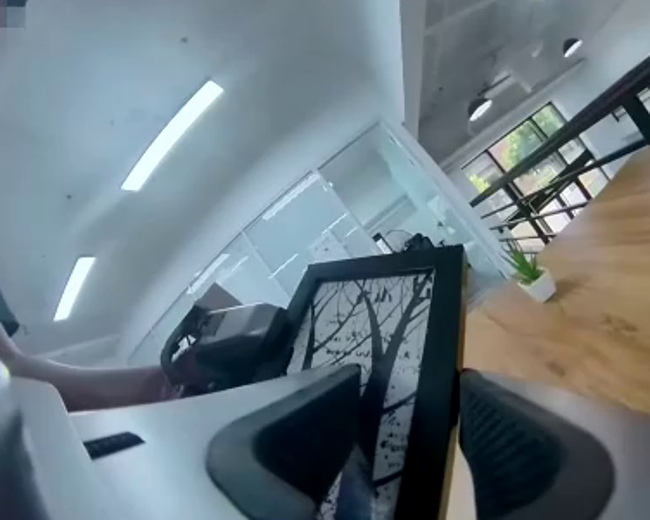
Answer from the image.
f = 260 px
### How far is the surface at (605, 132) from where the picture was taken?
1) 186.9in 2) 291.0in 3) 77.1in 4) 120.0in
4

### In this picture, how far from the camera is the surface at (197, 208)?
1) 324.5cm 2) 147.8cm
1

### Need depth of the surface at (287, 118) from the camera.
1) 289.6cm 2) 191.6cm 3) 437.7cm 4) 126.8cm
1

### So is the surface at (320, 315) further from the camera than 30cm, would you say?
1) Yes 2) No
2

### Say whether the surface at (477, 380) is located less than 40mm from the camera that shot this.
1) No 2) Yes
1

